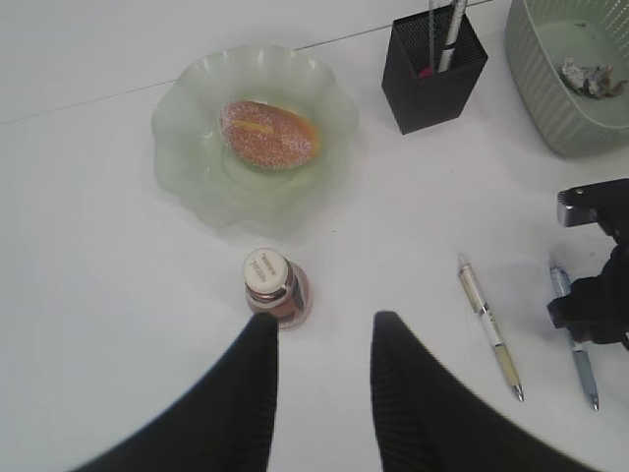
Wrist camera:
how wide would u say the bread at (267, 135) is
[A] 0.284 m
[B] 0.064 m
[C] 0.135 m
[B] 0.064 m

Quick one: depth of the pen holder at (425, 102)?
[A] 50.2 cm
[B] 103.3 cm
[A] 50.2 cm

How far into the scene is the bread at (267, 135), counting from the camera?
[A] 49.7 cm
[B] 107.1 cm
[A] 49.7 cm

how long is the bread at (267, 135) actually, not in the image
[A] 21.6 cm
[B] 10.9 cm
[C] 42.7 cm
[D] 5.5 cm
[B] 10.9 cm

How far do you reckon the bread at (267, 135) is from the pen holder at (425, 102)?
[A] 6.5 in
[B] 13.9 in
[A] 6.5 in

